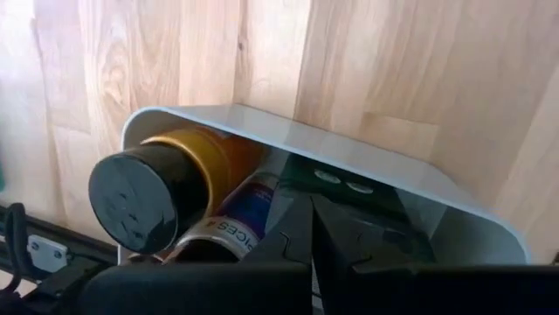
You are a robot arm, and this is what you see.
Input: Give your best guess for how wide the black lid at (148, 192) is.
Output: Roughly 4.5 cm.
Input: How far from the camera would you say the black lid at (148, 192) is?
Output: Close to 10.8 cm.
